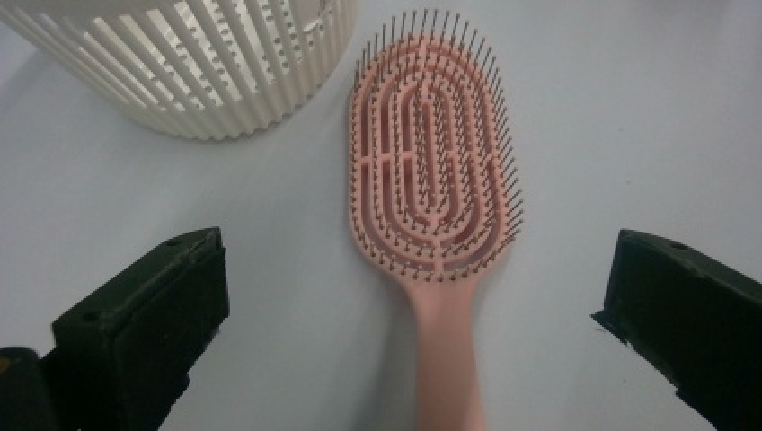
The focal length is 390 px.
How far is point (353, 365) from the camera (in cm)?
16.2
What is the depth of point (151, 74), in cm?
14.2
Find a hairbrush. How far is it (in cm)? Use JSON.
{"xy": [435, 193], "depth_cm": 17.0}
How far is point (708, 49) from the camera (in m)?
0.212
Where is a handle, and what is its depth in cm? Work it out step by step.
Pixel: (448, 399)
Endpoints: (418, 359), (474, 355)
Apparent size = √((474 - 418)² + (359 - 355)²) = 56 px
Real size ≈ 2.0 cm
Depth = focal length · real size / apparent size = 390 · 2.0 / 56 = 13.9 cm
